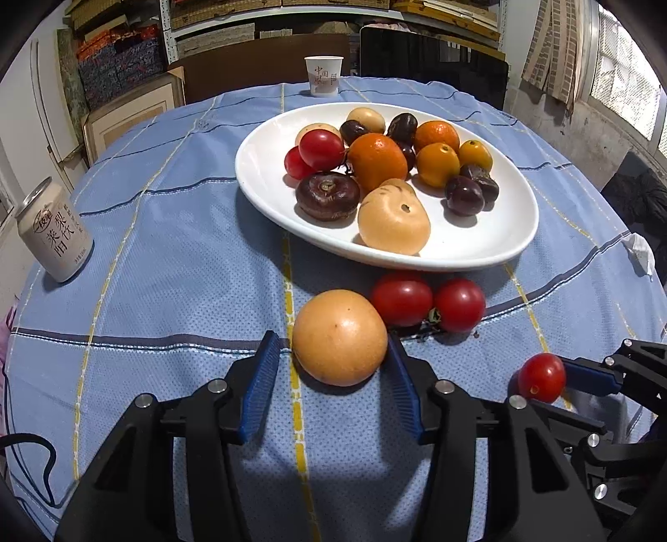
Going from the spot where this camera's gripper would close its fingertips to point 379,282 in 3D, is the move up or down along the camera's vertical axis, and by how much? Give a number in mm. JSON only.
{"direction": "up", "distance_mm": 31}

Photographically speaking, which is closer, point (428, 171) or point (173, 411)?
point (173, 411)

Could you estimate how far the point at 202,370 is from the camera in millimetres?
114

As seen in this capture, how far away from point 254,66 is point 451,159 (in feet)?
4.032

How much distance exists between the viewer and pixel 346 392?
0.367ft

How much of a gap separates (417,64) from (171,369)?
1.482 meters

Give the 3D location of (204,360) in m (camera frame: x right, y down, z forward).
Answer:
(-0.065, 0.045, 0.118)

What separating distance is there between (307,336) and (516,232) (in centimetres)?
16.0

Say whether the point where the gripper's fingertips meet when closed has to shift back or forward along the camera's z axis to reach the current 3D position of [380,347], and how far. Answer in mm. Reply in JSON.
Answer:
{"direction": "back", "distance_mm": 26}

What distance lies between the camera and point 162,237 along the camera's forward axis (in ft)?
0.571

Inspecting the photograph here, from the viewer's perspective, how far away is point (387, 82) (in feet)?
1.653

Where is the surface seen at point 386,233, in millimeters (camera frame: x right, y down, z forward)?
(28, -21, 125)

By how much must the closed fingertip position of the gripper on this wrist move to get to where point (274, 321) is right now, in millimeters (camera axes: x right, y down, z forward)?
(-30, -10, 3)

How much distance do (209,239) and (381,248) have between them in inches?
4.81

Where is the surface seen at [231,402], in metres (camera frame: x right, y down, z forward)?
(-0.031, 0.041, 0.071)

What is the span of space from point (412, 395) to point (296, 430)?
5.8 cm

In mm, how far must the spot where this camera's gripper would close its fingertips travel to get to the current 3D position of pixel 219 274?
81

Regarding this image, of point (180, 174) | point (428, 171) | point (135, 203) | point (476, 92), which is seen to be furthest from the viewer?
point (476, 92)

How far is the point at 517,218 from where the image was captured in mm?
160

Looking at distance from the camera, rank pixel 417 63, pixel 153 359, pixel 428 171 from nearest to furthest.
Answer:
pixel 153 359
pixel 428 171
pixel 417 63

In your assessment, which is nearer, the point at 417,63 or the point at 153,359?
the point at 153,359

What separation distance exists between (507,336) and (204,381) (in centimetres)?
17.3

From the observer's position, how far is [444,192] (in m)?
0.195

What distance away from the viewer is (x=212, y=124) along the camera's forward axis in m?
0.330

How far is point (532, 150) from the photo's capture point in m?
0.300

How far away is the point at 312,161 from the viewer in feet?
0.519
